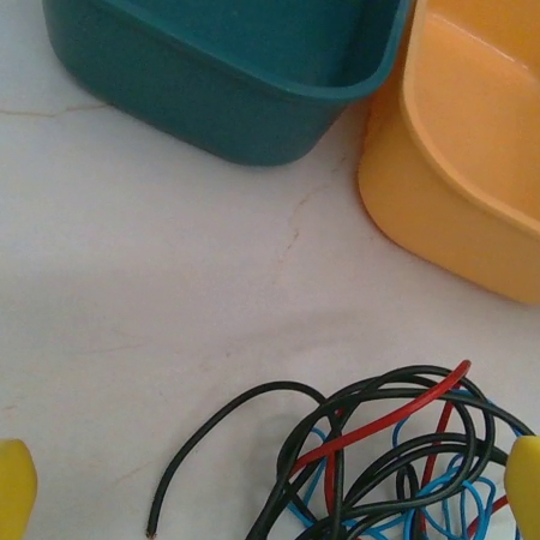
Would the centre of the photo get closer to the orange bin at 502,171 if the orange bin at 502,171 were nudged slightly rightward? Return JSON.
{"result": "no"}
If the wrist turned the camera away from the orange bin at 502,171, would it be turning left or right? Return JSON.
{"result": "left"}
